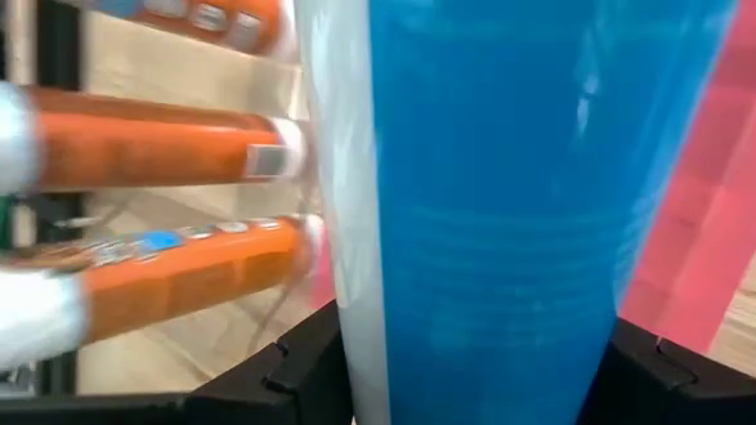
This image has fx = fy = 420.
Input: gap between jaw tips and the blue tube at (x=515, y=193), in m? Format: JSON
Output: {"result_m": 0.060}
